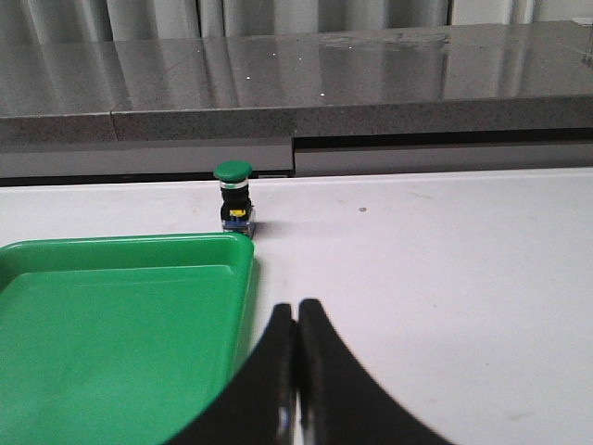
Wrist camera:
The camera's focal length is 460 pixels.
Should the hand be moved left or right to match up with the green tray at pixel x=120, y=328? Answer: left
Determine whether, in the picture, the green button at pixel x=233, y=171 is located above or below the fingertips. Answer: above
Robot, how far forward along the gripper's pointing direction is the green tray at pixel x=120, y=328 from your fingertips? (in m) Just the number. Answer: 0.22
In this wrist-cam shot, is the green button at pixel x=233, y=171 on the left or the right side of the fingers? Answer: left
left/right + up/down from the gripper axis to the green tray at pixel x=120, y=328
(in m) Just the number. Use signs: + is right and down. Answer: (-0.14, 0.15)
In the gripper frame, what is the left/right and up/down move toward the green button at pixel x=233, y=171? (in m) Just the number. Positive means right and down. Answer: (-0.06, 0.05)
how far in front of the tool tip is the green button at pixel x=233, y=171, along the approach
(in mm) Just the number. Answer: 337
